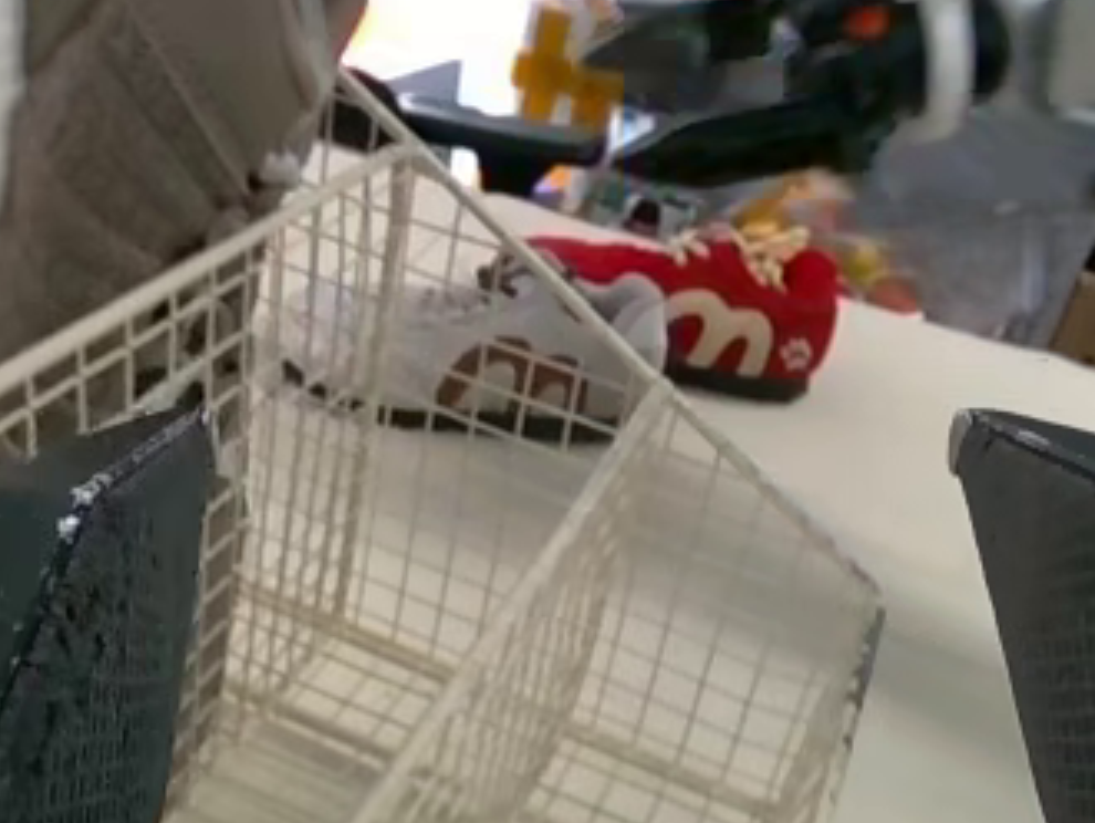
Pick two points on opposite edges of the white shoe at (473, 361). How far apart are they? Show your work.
Physical size ≈ 5.9 cm
Opposite edges: (472, 431), (476, 288)
Size in the image = √((476 - 472)² + (431 - 288)²) = 143 px
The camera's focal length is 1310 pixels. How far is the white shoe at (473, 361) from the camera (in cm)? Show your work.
Depth = focal length × physical size / size in the image = 1310 × 5.9 / 143 = 54.0 cm
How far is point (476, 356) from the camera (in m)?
0.53
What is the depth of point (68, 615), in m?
0.07
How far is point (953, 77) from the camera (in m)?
0.44
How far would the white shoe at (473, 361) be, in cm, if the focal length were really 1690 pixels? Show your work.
Depth = focal length × physical size / size in the image = 1690 × 5.9 / 143 = 69.7 cm
